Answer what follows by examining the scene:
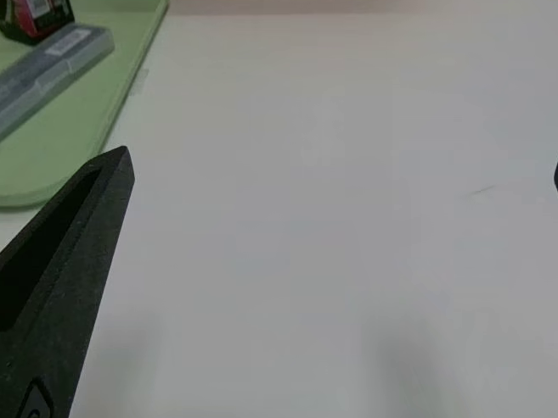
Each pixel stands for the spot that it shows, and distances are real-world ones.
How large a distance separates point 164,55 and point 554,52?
10.54 inches

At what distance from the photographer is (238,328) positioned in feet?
0.71

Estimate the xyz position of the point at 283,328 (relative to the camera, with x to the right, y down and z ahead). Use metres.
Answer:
(0.002, 0.047, 0.217)

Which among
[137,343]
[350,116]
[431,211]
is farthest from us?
[350,116]

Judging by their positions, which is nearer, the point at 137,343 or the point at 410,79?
the point at 137,343

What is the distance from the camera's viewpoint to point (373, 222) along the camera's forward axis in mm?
257

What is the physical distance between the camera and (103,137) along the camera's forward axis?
304 mm

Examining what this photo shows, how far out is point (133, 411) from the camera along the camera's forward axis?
19.5 centimetres

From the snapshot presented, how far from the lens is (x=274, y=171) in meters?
0.28

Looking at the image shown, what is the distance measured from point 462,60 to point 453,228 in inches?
6.27

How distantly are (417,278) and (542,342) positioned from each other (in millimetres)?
53

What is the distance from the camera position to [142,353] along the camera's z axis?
212mm

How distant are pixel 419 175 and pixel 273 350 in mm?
122

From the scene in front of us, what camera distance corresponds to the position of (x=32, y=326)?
7.5 cm

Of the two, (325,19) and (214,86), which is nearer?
(214,86)

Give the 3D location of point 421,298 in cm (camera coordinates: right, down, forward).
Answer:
(5.8, 3.7, 22.5)

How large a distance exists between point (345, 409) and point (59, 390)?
129mm

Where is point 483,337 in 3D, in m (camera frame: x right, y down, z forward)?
(0.079, 0.049, 0.211)

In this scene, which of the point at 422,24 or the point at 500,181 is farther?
the point at 422,24

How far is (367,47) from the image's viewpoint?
1.240 feet

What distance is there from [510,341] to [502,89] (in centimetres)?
18.3

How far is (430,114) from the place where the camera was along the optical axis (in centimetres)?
31.8

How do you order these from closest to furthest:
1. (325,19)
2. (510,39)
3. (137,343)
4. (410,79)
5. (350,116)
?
(137,343) < (350,116) < (410,79) < (510,39) < (325,19)
